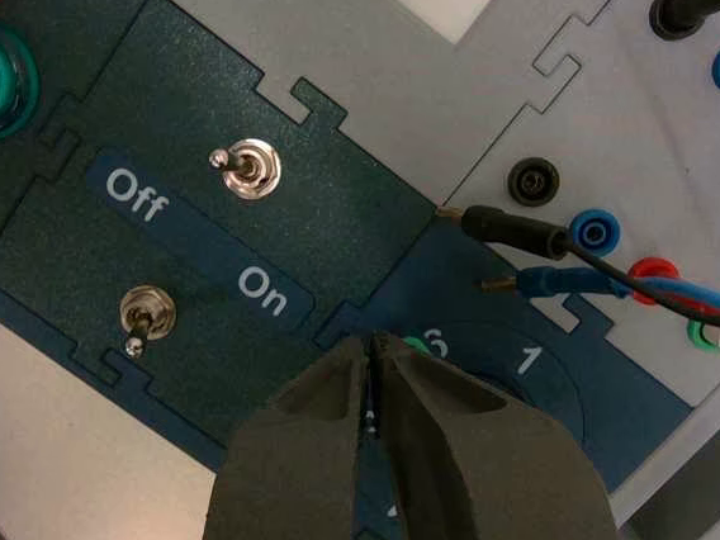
Q: Looking at this photo, what's the depth of point (715, 282), in inches? Tell me briefly.
A: Maybe 6.2 inches.
Q: What's the depth of point (128, 520) in this frame, in inches? Answer in a sentence.
A: It's about 10.9 inches away.
Q: Would you say the light grey panel at (631, 145) is behind point (431, 383), depth-wise, from the camera's view? Write 1 for yes and 0 for no.
A: 1
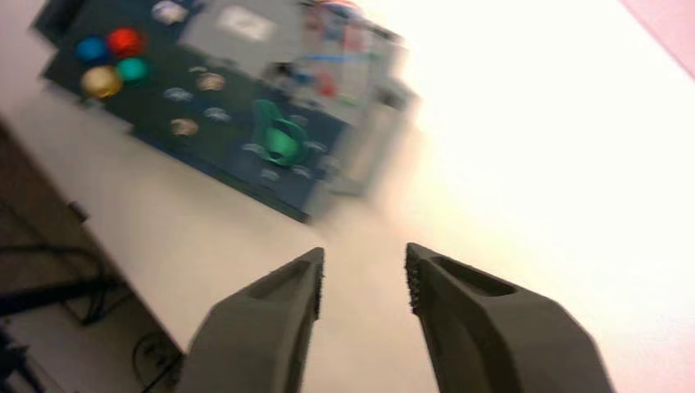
Q: Looking at this photo, what's the depth of point (625, 51), in inches? Tell me briefly.
A: Maybe 16.0 inches.
Q: What's the depth of the knob at (281, 139) in this frame, in inches? Answer in a sentence.
A: It's about 12.9 inches away.
Q: Would you say point (618, 171) is behind point (249, 103), depth-wise, from the camera's view? Write 1 for yes and 0 for no.
A: 1
